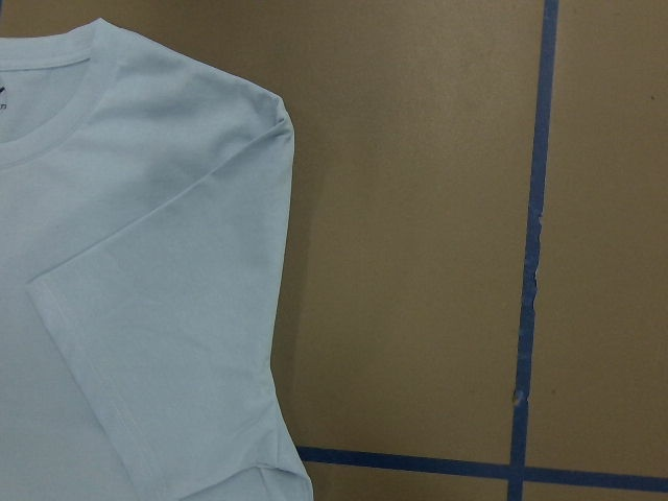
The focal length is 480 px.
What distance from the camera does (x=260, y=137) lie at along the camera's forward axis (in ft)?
1.104

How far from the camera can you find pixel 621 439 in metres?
0.323

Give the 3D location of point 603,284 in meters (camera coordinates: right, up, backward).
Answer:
(0.183, -0.024, -0.328)

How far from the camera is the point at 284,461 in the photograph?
316 mm

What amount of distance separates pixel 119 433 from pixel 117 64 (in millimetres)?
257

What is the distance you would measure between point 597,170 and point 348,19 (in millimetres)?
203

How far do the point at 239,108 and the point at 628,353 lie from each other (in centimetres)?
31.5

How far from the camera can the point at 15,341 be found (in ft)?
1.093

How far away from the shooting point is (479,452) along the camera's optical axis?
325 mm

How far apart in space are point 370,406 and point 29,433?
0.234 metres

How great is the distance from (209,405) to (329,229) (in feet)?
0.474

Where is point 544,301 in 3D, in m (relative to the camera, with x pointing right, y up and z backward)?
(0.142, -0.036, -0.329)

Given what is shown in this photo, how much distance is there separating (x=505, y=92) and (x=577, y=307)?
0.512 ft

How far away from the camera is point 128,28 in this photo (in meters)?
0.345

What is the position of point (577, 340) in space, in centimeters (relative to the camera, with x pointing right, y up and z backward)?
(16.4, -6.2, -32.7)

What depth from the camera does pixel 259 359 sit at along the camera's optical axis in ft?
1.068

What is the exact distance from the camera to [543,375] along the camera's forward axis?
1.071 ft

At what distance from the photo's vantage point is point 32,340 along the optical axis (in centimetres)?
33.3
